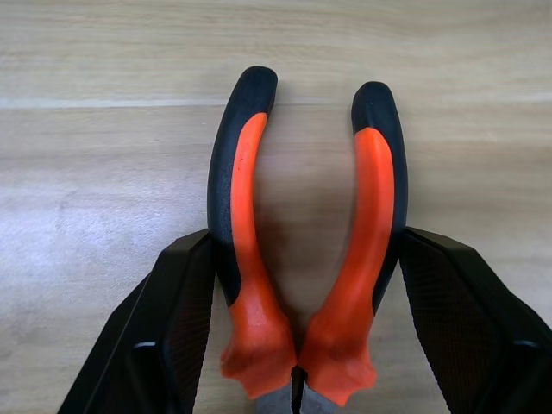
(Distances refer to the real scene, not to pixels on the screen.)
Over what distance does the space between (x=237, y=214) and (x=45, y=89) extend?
79mm

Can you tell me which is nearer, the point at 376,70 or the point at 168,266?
the point at 168,266

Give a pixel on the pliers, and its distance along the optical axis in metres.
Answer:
[357,260], 0.094 metres

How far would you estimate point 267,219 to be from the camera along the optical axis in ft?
0.356

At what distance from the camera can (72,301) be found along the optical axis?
0.101m

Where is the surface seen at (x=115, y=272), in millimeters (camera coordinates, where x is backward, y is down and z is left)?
(-103, 21, 48)

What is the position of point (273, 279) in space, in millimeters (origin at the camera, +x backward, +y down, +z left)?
(-106, 23, -1)

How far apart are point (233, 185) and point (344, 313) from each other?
0.150ft

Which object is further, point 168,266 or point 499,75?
point 499,75

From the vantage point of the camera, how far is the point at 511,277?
0.115 metres

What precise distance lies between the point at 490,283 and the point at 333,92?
81 mm

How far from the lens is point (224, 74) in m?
0.120

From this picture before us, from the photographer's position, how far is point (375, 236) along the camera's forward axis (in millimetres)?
94

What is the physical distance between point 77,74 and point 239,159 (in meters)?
0.067

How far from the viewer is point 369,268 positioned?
0.303 feet

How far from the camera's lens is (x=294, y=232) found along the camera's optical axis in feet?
0.356

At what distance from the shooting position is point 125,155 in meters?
0.109
